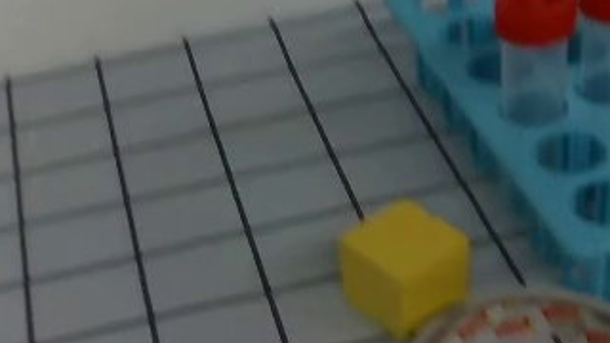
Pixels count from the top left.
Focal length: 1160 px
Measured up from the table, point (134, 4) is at 3.1 centimetres.
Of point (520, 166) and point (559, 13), point (559, 13) is higher.
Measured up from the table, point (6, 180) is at 0.0 centimetres.
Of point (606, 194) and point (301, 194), point (606, 194) is higher.
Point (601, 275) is 2.6 centimetres above the table.
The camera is 32.7 centimetres above the table.
